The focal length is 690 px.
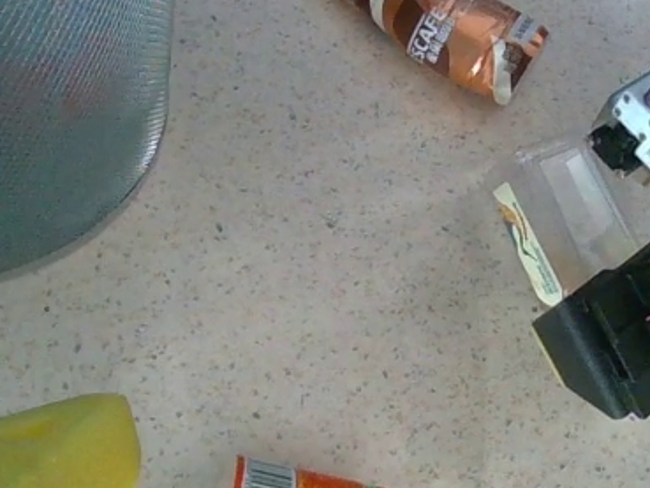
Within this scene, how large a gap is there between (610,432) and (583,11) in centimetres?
31.0

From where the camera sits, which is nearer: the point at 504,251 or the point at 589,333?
the point at 589,333

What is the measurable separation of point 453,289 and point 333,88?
0.490ft

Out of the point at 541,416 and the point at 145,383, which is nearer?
the point at 145,383

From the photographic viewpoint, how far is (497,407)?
39.5cm

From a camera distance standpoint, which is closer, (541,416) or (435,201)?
(541,416)

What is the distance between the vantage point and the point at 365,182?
0.424 metres

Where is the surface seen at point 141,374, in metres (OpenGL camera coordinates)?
(-0.092, -0.066, -0.370)

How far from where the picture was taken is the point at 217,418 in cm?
37.0

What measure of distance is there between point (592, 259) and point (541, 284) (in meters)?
0.038

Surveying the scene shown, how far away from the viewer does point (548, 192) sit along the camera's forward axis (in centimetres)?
37.5

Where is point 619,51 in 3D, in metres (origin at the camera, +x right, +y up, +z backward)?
(0.226, 0.147, -0.494)

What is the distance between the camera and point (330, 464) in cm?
37.1

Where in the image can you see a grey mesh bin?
(18, 97)

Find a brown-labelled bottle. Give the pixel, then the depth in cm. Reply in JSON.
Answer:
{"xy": [439, 23], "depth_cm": 41.1}

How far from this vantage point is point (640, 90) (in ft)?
0.871

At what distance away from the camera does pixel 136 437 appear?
0.100 metres

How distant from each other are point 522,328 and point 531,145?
0.127 m

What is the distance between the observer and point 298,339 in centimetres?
38.8
